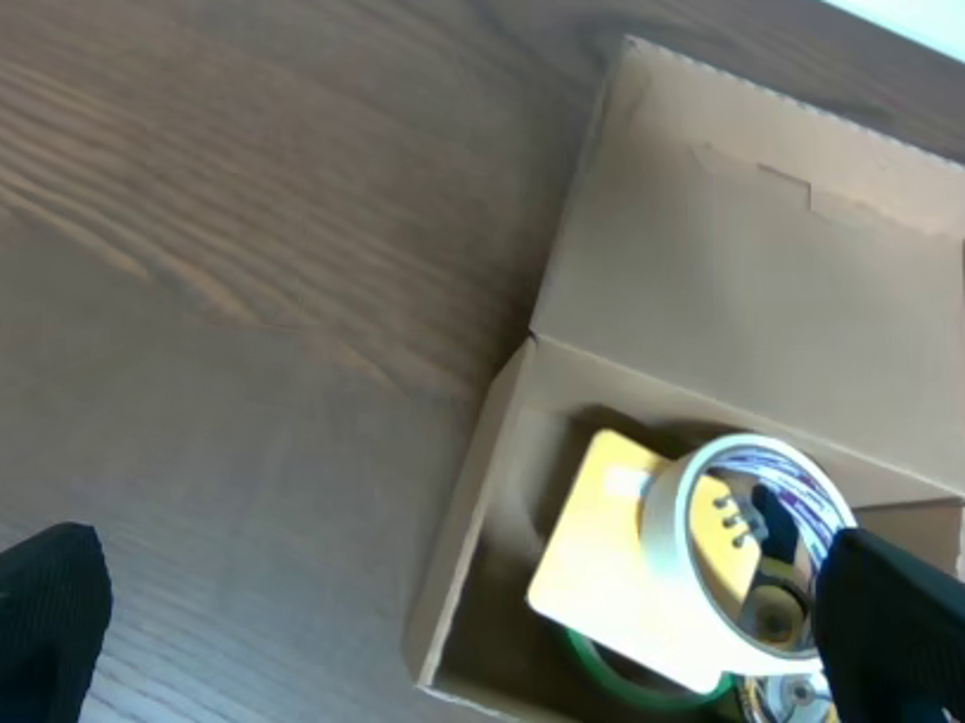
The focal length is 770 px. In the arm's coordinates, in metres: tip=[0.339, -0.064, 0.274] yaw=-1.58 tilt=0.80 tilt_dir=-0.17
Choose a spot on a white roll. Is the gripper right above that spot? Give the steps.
White roll: pixel (736, 534)
Spot straight below the gripper: (356, 560)
Error right in the picture ≈ 0.135 m
Error up in the picture ≈ 0.010 m
Picture right, in the arm's axes = (cos(yaw), sin(yaw)) = (cos(-1.58), sin(-1.58)) = (-0.009, -1.000)
Picture up, in the arm's axes = (-sin(yaw), cos(yaw)) = (1.000, -0.009)
Move = error right * picture right + error up * picture up = 0.135 * (-0.009, -1.000) + 0.010 * (1.000, -0.009) = (0.009, -0.135) m
New position = tip + move = (0.339, -0.064) + (0.009, -0.135) = (0.348, -0.199) m
Distance to move = sqrt(0.009^2 + (-0.135)^2) = 0.135 m
Lined up (within 0.02 m)? 0.135 >= 0.02, so no
